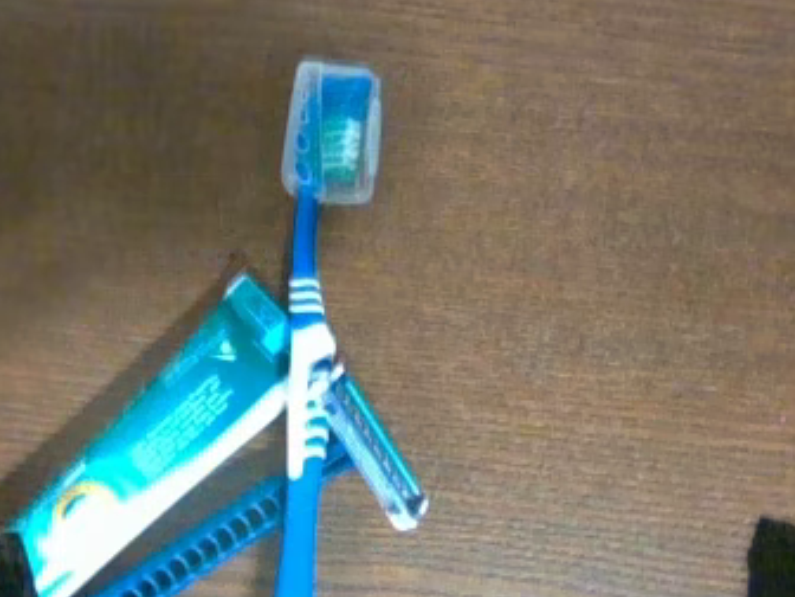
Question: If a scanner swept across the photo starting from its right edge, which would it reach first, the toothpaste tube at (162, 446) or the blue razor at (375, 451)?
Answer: the blue razor

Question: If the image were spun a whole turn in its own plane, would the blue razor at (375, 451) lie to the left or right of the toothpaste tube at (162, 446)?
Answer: right

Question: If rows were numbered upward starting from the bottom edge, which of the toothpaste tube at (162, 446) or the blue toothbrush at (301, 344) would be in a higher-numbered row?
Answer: the blue toothbrush

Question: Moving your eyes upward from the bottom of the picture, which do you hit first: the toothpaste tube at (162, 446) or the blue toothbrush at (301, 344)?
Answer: the toothpaste tube

